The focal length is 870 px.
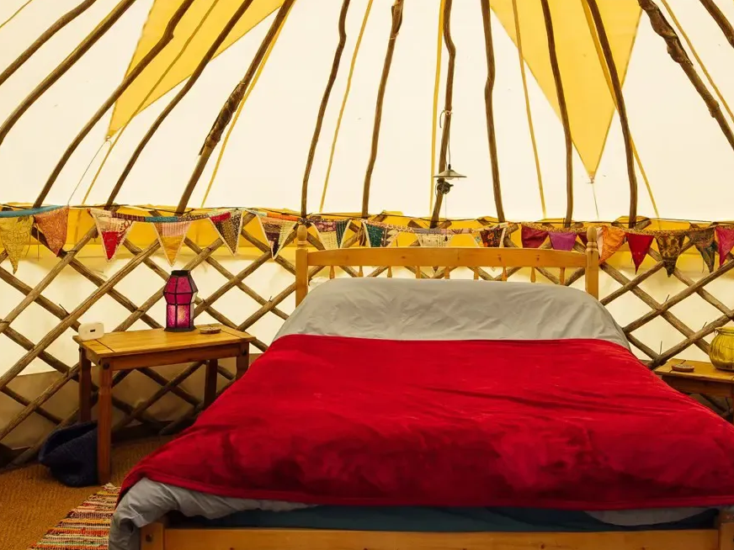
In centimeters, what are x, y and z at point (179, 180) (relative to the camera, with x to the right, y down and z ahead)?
(-76, -40, 358)

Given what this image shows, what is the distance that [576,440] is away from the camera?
6.47ft

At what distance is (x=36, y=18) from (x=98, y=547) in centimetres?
155

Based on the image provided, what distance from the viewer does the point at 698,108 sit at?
9.94ft

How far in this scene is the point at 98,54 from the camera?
9.12 ft

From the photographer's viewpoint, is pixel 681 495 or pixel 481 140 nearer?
pixel 681 495

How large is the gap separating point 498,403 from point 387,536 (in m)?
0.51

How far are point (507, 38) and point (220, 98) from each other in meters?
1.08

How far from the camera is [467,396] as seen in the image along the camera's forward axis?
236 cm

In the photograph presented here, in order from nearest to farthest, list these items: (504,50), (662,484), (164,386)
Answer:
(662,484) → (504,50) → (164,386)

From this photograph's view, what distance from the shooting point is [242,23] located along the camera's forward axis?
9.63 ft

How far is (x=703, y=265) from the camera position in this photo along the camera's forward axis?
366 cm

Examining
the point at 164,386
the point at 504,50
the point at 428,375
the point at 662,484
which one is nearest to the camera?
the point at 662,484

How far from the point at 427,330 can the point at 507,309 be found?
1.05ft

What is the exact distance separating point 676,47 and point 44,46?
1931 millimetres

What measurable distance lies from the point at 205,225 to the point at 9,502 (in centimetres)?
128

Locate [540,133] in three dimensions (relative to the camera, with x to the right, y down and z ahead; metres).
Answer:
(0.70, -0.57, 3.38)

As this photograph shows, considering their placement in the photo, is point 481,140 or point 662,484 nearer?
point 662,484

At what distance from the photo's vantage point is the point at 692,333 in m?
3.64

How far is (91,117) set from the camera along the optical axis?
9.92ft

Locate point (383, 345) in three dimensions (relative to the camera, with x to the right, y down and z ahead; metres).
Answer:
(0.06, 0.23, 3.02)

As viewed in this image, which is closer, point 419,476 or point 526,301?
point 419,476

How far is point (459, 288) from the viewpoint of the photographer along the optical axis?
334cm
